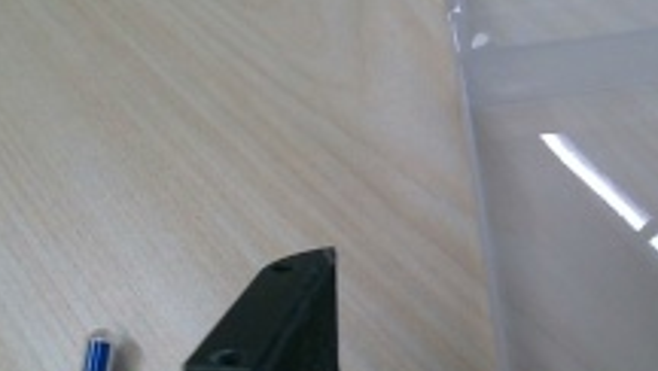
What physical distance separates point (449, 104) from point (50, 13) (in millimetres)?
115

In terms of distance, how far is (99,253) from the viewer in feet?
0.540

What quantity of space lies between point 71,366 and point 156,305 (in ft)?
0.071

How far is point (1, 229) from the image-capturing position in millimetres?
174

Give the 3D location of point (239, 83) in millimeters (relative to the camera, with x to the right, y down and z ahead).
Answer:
(-22, -26, 178)

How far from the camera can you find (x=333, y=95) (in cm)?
17.0

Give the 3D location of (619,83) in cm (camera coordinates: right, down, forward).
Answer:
(7.1, -2.5, 15.5)

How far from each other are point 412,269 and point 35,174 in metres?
0.098

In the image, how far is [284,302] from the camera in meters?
0.083

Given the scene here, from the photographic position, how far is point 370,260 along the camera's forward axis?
0.488ft

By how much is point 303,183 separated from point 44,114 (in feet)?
0.239

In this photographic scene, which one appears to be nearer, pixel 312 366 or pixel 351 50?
pixel 312 366

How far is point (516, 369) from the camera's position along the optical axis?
0.130m

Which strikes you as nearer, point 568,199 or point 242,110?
point 568,199

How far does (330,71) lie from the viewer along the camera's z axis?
0.174 metres

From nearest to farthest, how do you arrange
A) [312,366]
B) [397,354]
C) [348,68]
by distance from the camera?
[312,366] < [397,354] < [348,68]

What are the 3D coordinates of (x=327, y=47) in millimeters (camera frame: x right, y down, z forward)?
(1, -36, 178)

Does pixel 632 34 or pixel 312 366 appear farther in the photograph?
pixel 632 34

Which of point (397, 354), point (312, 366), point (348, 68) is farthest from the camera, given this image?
point (348, 68)

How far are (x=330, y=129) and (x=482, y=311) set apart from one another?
0.059 m

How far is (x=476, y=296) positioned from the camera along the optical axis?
0.458ft

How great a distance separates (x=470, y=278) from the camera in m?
0.142

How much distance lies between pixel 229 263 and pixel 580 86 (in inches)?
3.68
